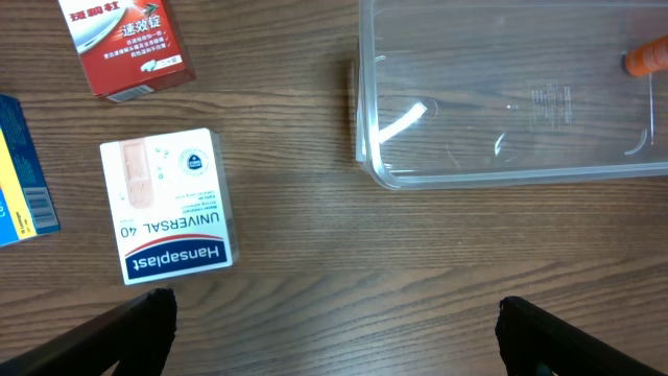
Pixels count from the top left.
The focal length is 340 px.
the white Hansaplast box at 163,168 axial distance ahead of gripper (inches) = 6.4
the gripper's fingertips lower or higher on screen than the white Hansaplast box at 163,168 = lower
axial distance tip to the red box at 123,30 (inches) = 8.2
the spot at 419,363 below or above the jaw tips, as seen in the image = below
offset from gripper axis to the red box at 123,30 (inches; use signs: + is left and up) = [+6.3, +2.7]
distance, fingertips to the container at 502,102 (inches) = 11.6
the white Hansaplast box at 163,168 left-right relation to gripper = left
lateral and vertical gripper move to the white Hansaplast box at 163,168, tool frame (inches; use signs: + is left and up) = [+5.0, -1.0]
